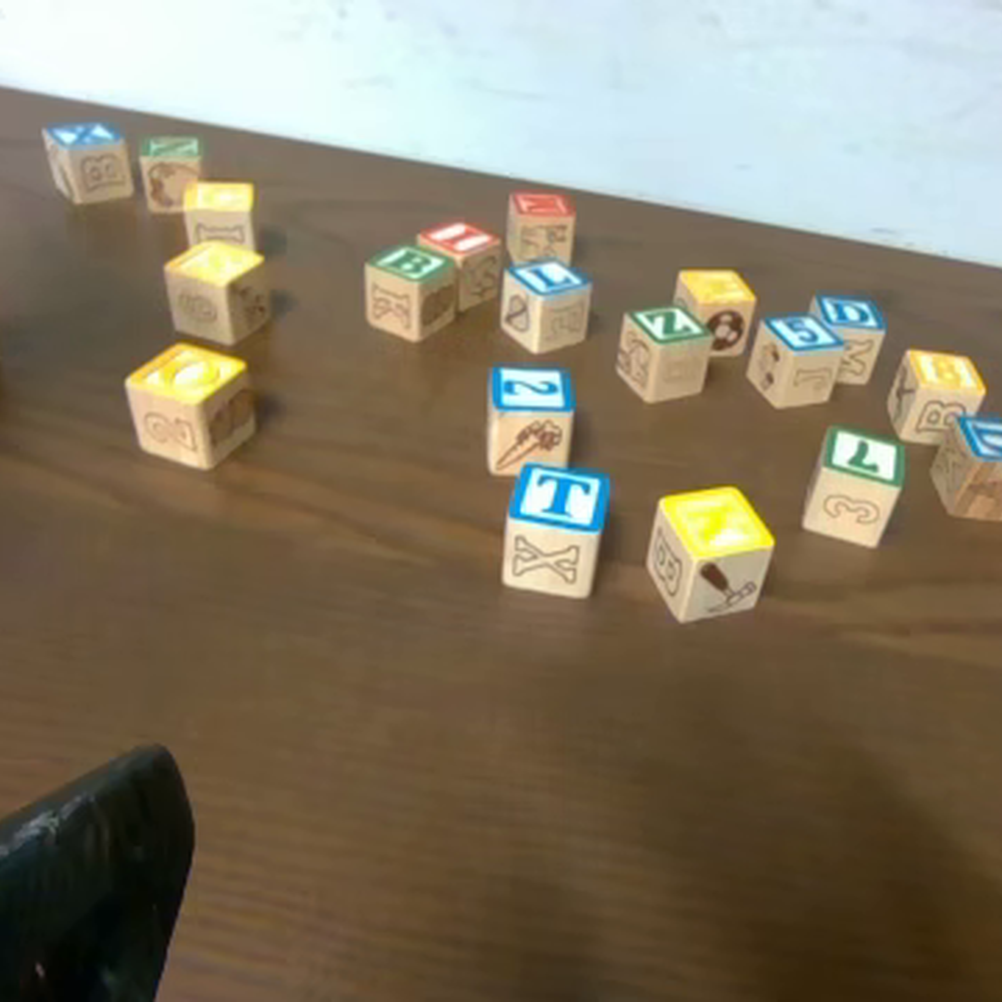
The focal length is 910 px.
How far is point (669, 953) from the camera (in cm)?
21.3
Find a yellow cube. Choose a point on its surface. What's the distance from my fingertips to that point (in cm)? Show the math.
Where the fingertips would meet: pixel (632, 828), depth: about 9.5 cm
Yellow cube: pixel (713, 541), depth: about 28.4 cm
Ahead = object depth - fingertip depth = 28.4 - 9.5 = 18.9 cm
Right of the fingertips: about 2.5 cm
Down from the fingertips: about -2.1 cm
Straight-line distance = sqrt(ahead^2 + right^2 + down^2) = sqrt(18.9^2 + 2.5^2 + (-2.1)^2) = 19.2 cm
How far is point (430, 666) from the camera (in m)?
0.269
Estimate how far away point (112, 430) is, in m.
0.331
